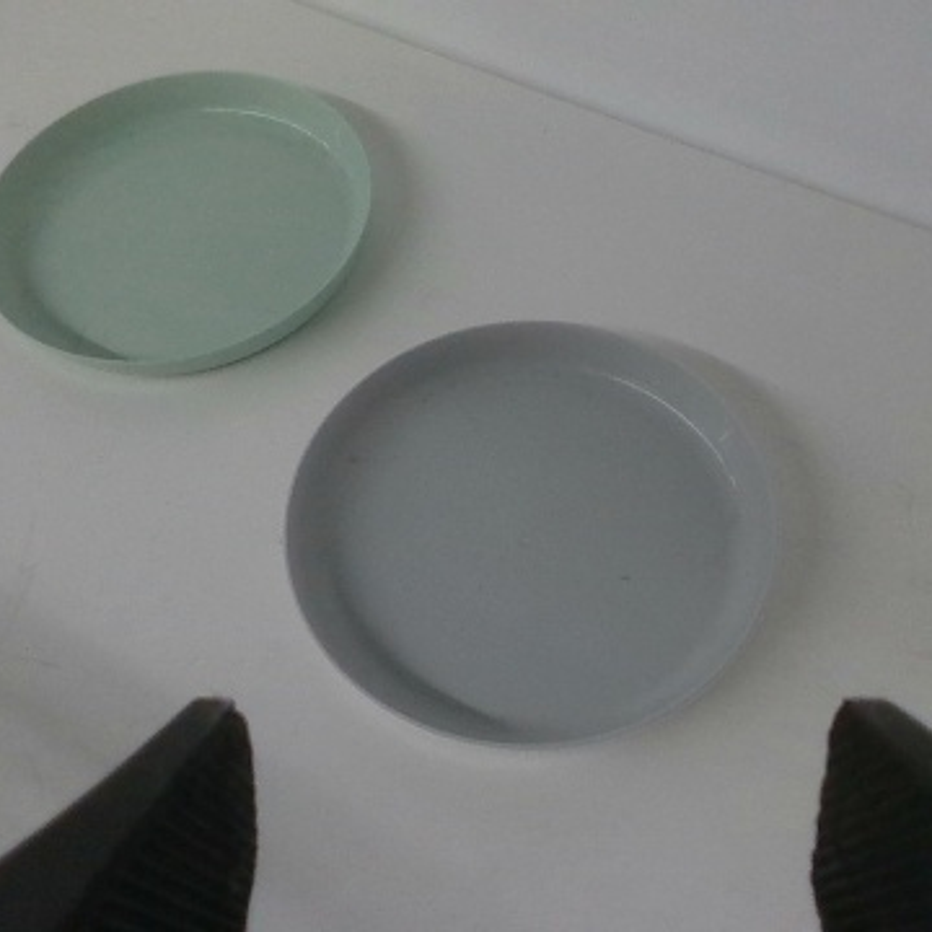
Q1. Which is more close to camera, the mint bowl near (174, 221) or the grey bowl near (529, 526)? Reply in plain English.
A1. That would be the grey bowl.

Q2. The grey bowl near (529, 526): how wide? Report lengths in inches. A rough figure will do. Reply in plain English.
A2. I'd estimate 7 inches.

